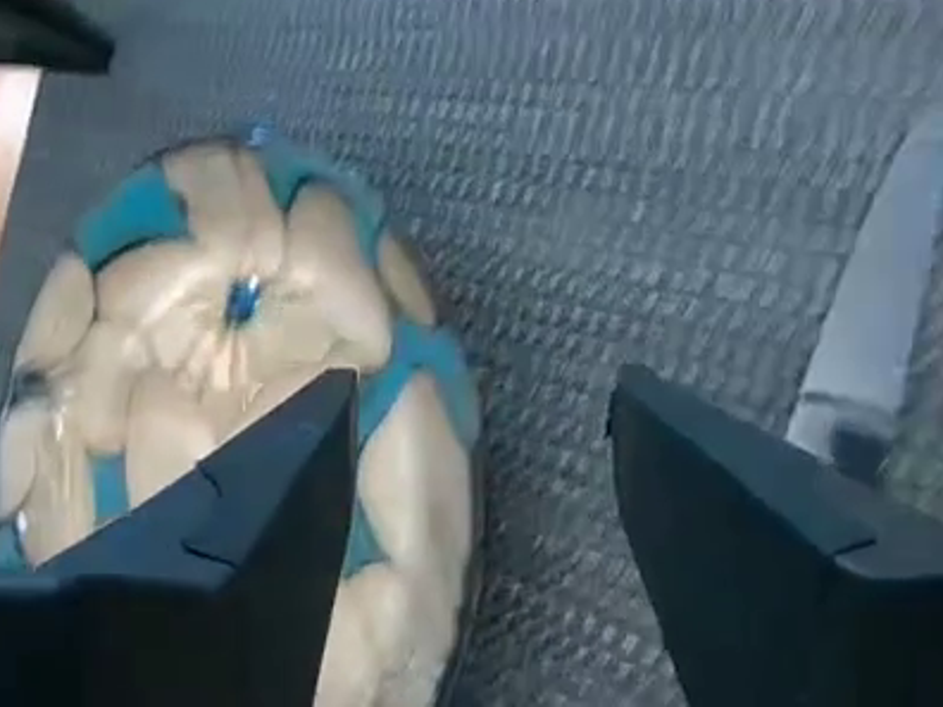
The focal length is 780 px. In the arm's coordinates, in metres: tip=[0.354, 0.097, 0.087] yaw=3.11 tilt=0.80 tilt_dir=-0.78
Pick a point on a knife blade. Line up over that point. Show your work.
Knife blade: pixel (889, 279)
Going straight down, the gripper lands at: (714, 403)
Gap right in the image: about 0.038 m
Gap up in the image: about 0.026 m
Image right, in the arm's axes = (cos(yaw), sin(yaw)) = (cos(3.11), sin(3.11)) = (-1.000, 0.032)
Image up, in the arm's axes = (-sin(yaw), cos(yaw)) = (-0.032, -1.000)
Move = gap right * image right + gap up * image up = 0.038 * (-1.000, 0.032) + 0.026 * (-0.032, -1.000) = (-0.039, -0.025) m
Target = tip + move = (0.354, 0.097) + (-0.039, -0.025) = (0.315, 0.072) m
Distance to move = sqrt((-0.039)^2 + (-0.025)^2) = 0.046 m
Lined up to begin with (within 0.02 m)? 0.046 >= 0.02, so no
